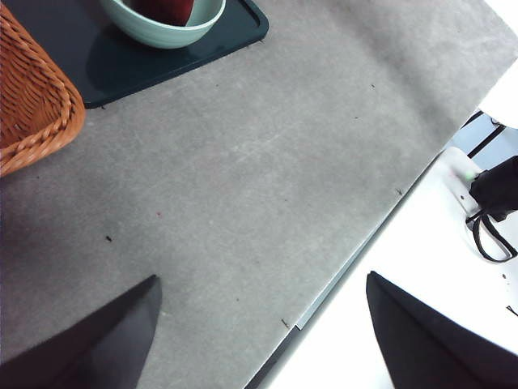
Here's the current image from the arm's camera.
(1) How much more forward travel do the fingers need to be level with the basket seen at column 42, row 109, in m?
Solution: 0.164 metres
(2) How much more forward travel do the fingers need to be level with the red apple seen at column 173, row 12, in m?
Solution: 0.279 metres
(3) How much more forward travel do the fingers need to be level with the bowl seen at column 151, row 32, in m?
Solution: 0.243 metres
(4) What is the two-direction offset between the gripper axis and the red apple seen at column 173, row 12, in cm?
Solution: 8.7 centimetres to the left, 11.0 centimetres up
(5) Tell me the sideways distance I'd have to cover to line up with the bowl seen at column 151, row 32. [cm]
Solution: 9.9 centimetres to the left
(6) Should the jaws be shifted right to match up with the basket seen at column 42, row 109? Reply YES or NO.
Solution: NO
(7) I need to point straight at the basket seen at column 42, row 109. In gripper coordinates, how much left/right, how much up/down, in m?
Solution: 0.160 metres to the left, 0.036 metres up
